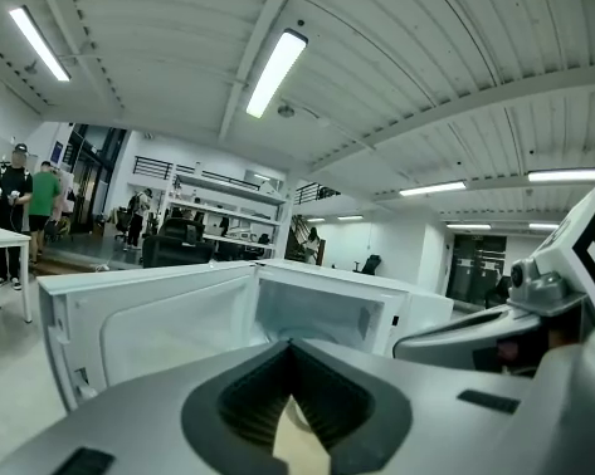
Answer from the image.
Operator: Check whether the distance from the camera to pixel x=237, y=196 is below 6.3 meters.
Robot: Yes.
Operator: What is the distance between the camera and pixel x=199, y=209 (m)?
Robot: 2.73
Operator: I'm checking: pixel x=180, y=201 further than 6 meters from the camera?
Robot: No.
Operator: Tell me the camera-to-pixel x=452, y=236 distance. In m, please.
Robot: 5.01
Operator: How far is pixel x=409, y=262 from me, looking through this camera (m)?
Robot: 4.84
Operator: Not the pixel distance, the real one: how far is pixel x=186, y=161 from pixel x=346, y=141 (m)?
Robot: 3.95
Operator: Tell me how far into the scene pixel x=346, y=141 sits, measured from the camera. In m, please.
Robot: 2.94
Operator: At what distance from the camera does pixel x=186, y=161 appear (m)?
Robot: 4.34
